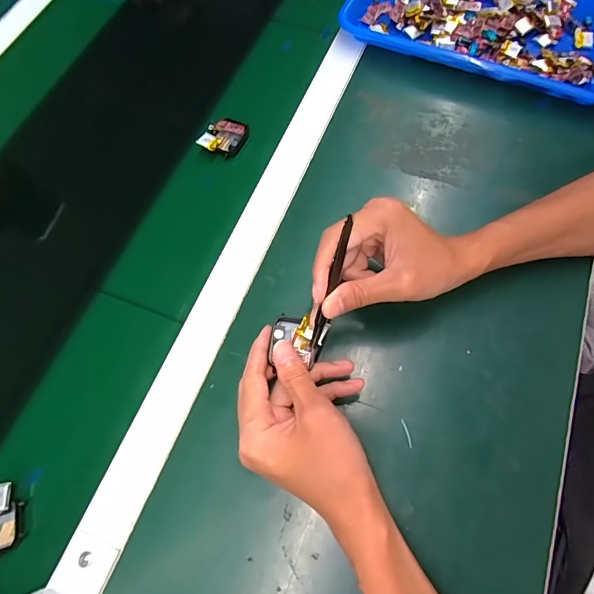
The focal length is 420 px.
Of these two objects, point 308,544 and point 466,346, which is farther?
point 466,346

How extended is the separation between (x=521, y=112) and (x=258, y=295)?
360 millimetres

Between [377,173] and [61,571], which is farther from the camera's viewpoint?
[377,173]

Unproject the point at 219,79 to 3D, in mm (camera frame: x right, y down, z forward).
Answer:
(-298, -854, 1612)

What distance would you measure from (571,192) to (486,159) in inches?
4.12

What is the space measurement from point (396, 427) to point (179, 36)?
61.40 inches

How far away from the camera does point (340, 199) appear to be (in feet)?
1.405

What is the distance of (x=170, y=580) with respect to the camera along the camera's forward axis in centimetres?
32.0

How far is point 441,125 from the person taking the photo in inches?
17.61

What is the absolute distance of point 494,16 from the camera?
0.479 metres

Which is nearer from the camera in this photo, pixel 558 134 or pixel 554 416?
pixel 554 416

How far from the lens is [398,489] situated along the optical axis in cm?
32.7

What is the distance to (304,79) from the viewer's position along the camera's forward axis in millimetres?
478

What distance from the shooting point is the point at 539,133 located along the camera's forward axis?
1.434 feet

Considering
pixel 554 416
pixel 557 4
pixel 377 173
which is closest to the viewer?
pixel 554 416

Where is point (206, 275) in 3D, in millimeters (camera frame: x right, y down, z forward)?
(-86, -21, 404)

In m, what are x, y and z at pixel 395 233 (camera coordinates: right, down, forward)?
(0.074, -0.048, 0.305)

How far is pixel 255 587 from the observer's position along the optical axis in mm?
314

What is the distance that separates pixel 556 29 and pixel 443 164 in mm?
239

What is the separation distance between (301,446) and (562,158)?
0.401m

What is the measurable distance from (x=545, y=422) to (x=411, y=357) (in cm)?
11.9

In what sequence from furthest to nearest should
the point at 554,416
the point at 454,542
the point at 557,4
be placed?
the point at 557,4, the point at 554,416, the point at 454,542

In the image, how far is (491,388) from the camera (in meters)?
0.348
